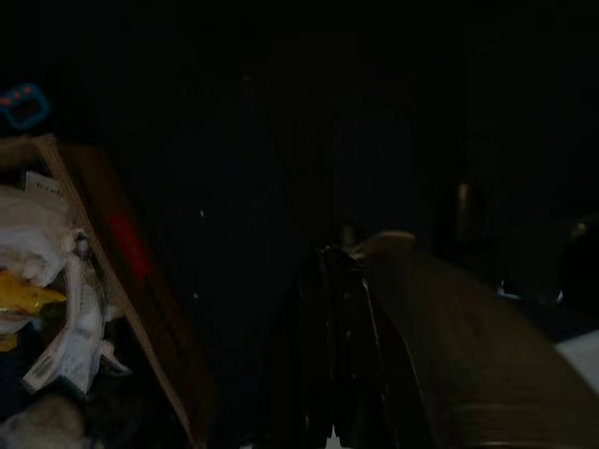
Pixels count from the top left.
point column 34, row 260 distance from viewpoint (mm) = 391
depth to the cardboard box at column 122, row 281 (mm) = 393
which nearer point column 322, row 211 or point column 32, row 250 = point column 32, row 250
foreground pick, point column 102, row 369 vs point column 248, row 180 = point column 102, row 369
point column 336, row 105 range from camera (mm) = 594
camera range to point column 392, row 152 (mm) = 619
